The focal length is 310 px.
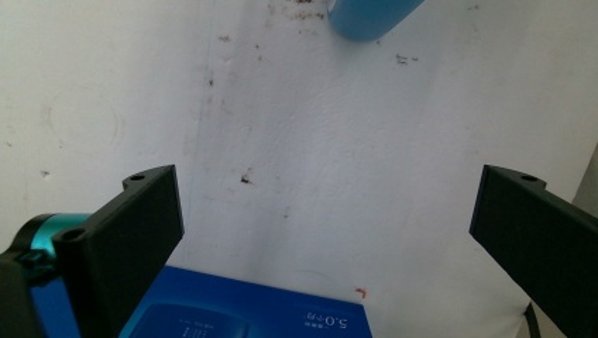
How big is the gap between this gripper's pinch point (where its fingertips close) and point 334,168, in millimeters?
123

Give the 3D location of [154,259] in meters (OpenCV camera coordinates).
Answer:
(-0.040, 0.025, 0.083)

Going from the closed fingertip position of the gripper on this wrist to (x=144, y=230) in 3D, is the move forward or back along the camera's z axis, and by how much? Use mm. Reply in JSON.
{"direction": "back", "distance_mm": 35}

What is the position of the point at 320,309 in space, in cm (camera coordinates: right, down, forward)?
(1.7, 11.0, 24.1)

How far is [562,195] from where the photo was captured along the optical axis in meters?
0.240

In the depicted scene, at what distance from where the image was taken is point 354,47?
8.50 inches

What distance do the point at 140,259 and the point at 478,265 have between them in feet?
0.869

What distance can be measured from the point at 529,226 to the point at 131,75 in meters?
0.243

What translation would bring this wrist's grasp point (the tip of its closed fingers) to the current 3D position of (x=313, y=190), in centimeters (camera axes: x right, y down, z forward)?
(0.2, 0.9, 12.5)

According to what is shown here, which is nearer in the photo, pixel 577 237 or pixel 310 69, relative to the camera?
pixel 577 237

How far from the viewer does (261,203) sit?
24.1cm

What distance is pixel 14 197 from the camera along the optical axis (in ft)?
0.785

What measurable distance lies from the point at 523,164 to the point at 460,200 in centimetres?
5.5

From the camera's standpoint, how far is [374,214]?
0.243 meters

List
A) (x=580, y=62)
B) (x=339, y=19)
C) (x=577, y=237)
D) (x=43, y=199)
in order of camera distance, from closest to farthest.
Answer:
(x=577, y=237) → (x=339, y=19) → (x=580, y=62) → (x=43, y=199)

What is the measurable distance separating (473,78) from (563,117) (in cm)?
7.7

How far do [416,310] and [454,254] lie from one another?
0.059m

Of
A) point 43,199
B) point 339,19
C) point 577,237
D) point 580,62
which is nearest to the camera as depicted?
point 577,237

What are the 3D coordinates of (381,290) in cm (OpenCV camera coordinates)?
(6.9, 10.3, 25.7)

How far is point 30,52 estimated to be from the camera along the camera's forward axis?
0.709 feet

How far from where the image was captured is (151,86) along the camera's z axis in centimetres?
22.1

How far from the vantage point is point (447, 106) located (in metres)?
0.225

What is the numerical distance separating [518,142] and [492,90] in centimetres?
4.6

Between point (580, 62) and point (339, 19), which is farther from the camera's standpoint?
point (580, 62)

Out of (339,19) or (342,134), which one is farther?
(342,134)

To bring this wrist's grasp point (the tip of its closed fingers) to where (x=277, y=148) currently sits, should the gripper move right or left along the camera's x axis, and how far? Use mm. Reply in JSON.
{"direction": "left", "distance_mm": 26}

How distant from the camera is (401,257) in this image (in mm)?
251
